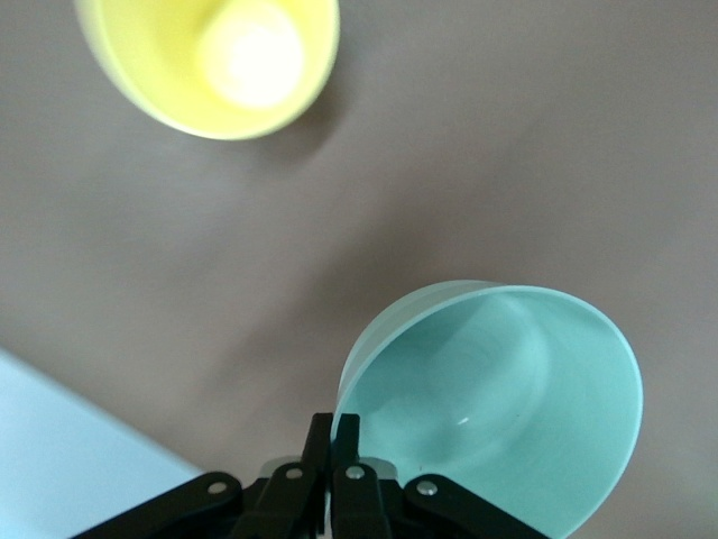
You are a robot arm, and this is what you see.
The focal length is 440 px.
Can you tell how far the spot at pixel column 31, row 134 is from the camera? About 8.4 inches
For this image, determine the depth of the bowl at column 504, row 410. About 8.4 inches
